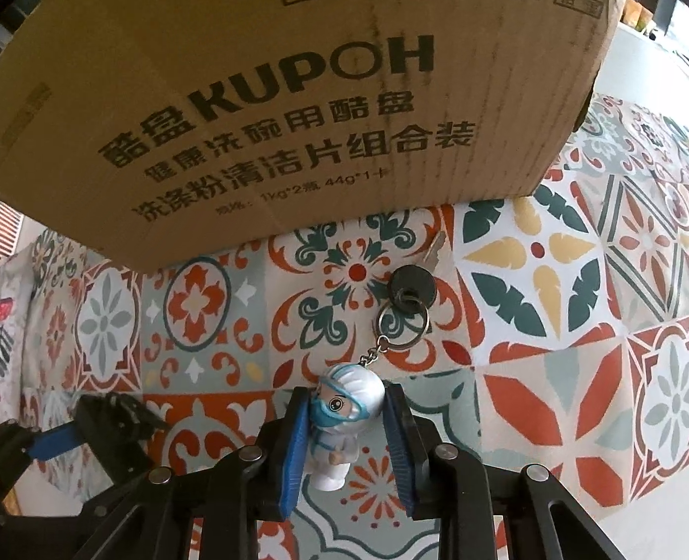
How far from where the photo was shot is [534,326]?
0.117 meters

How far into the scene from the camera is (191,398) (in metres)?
0.136

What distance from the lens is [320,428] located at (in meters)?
0.104

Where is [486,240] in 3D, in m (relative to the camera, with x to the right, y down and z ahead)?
(0.067, -0.020, 0.134)

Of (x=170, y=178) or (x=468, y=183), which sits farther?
(x=468, y=183)

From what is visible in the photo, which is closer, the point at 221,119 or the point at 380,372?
the point at 221,119

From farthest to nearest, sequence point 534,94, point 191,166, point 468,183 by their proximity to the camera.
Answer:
point 468,183 > point 191,166 > point 534,94

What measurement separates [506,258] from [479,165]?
0.046 meters

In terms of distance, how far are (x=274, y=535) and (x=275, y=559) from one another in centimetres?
1.6

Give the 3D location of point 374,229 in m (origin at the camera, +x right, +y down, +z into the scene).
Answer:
(0.014, -0.025, 0.147)

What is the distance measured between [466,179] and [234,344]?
13.2cm

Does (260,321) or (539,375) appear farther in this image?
(260,321)

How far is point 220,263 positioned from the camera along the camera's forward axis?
0.159 meters

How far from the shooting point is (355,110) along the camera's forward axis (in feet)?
0.270

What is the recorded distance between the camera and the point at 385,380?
0.401 ft

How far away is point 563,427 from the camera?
98mm

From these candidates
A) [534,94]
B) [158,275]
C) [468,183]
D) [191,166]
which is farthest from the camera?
[158,275]

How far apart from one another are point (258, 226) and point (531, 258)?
13.1 centimetres

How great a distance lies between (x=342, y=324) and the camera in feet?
0.439

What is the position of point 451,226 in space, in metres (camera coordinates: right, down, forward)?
(0.051, -0.027, 0.140)

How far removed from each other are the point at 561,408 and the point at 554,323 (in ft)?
0.128

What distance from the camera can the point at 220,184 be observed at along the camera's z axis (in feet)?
0.346

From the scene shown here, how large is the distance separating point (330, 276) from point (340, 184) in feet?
0.145
